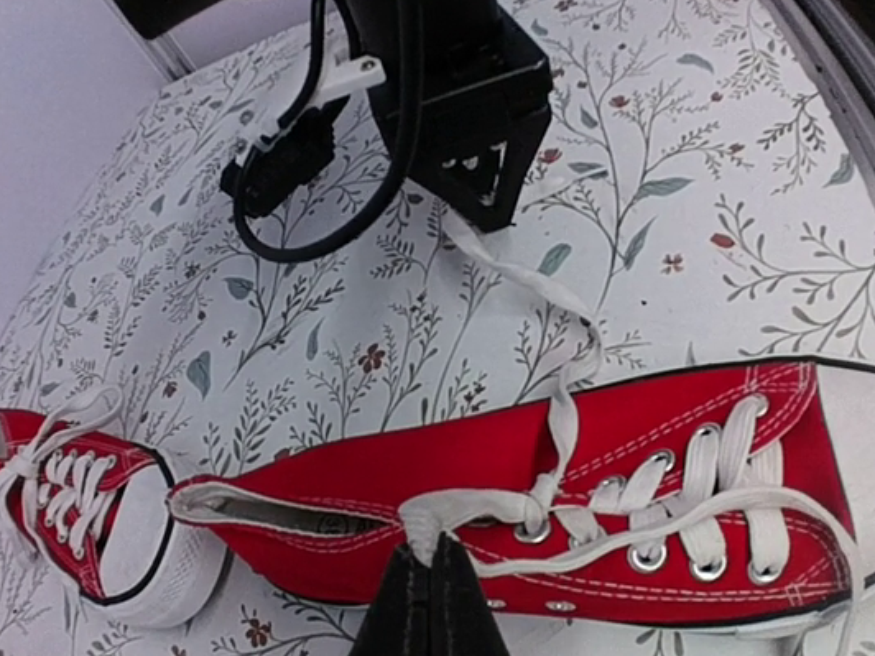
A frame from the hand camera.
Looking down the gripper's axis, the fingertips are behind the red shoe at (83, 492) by 3.7 inches.
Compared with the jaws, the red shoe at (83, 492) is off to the left.
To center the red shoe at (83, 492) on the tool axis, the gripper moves 6.5 inches left and 3.9 inches down.
